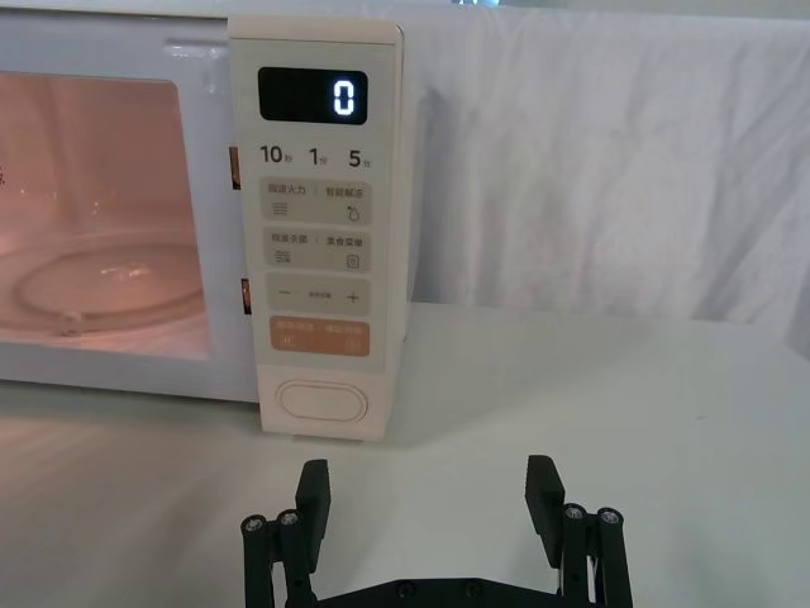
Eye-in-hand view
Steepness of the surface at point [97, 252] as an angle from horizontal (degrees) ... 2
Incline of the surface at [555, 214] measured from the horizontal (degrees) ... 89
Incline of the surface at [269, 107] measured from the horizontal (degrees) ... 90
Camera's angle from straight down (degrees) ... 65
